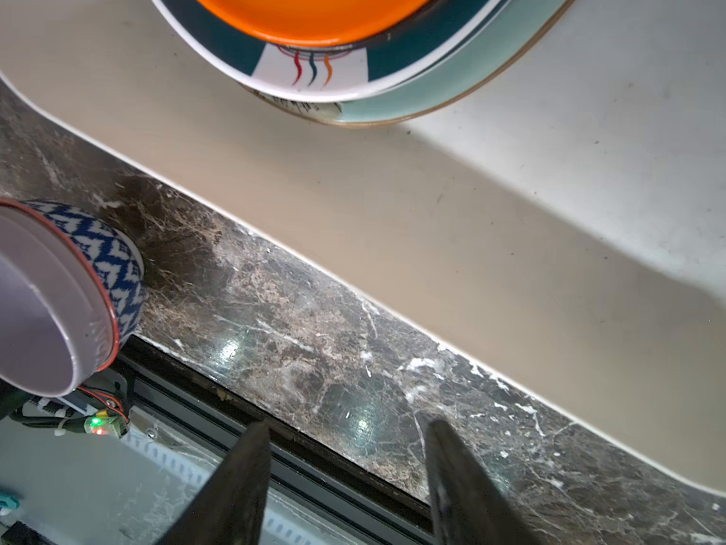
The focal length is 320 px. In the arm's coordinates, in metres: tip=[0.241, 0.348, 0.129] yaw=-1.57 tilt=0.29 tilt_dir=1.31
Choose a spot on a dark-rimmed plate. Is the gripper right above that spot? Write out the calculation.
Dark-rimmed plate: at (411, 43)
Spot straight below the gripper: (397, 271)
Error right in the image ~ 0.004 m
Error up in the image ~ 0.107 m
Image right, in the arm's axes = (cos(yaw), sin(yaw)) = (cos(-1.57), sin(-1.57)) = (0.001, -1.000)
Image up, in the arm's axes = (-sin(yaw), cos(yaw)) = (1.000, 0.001)
Move = error right * image right + error up * image up = 0.004 * (0.001, -1.000) + 0.107 * (1.000, 0.001) = (0.107, -0.004) m
New position = tip + move = (0.241, 0.348) + (0.107, -0.004) = (0.348, 0.344) m
Distance to move = sqrt(0.107**2 + (-0.004)**2) = 0.107 m
Lined up (within 0.02 m)? 0.107 >= 0.02, so no
